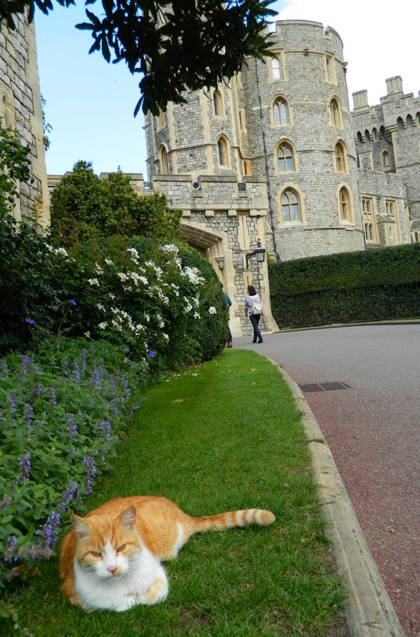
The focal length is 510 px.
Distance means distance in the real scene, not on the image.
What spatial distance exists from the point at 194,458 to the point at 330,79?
122 feet

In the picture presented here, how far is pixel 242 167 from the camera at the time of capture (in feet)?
114

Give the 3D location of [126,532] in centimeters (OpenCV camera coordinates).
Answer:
(-36, 91, 217)

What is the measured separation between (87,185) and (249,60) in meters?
22.3

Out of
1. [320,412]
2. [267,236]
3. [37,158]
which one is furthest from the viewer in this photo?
[267,236]

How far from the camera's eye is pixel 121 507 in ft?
8.18

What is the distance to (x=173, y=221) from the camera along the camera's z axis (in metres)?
18.8

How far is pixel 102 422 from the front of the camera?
12.6ft

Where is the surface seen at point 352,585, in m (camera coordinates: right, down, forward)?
(0.60, 1.12, 2.12)

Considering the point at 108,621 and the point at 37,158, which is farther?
the point at 37,158

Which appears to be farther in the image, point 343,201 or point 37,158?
point 343,201

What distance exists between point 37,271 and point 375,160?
59.5m

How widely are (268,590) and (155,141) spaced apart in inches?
1258

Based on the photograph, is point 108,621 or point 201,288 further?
point 201,288

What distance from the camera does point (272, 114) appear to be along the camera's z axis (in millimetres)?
34719

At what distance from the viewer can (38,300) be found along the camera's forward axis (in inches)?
266

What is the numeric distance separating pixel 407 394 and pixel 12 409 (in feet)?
15.9

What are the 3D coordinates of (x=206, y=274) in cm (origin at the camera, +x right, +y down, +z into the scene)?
(-9, -104, 1190)

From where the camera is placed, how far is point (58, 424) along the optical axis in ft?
11.3

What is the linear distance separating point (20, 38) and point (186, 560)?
9.65m

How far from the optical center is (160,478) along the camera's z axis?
11.9 feet

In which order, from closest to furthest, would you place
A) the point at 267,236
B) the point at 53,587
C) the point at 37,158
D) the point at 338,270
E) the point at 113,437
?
the point at 53,587 → the point at 113,437 → the point at 37,158 → the point at 338,270 → the point at 267,236

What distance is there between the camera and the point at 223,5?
4.01 meters
